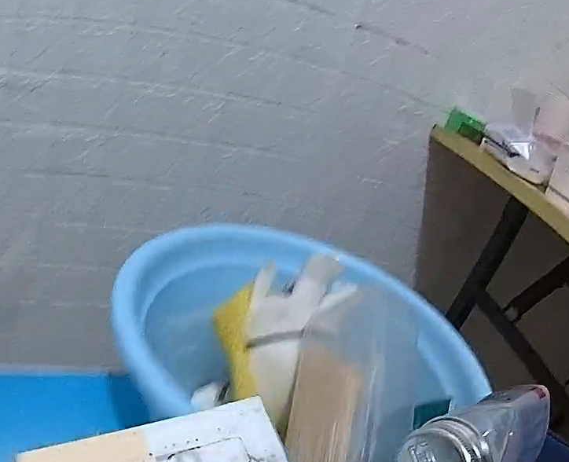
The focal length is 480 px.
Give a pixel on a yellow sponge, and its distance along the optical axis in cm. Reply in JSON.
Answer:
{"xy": [237, 328], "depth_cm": 25.7}

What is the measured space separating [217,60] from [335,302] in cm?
44.9

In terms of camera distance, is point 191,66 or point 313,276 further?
point 191,66

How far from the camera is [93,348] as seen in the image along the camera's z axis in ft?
2.602

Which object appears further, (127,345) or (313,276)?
(313,276)

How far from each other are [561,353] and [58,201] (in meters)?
1.372

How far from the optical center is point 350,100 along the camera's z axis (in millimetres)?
728

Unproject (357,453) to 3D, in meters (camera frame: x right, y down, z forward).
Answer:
(0.042, 0.111, 0.229)

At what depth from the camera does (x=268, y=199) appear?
76.8 centimetres

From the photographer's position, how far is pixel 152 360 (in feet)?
0.690

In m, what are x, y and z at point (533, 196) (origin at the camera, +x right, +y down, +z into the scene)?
(0.337, -0.064, 0.591)

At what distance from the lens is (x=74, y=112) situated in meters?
0.600

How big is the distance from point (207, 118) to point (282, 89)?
0.117 m

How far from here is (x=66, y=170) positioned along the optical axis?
63.3cm

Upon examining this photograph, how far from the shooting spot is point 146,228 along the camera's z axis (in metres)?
0.721

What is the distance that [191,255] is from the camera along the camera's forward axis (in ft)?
1.125

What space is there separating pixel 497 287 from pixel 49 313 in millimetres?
873

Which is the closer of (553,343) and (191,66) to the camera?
(191,66)
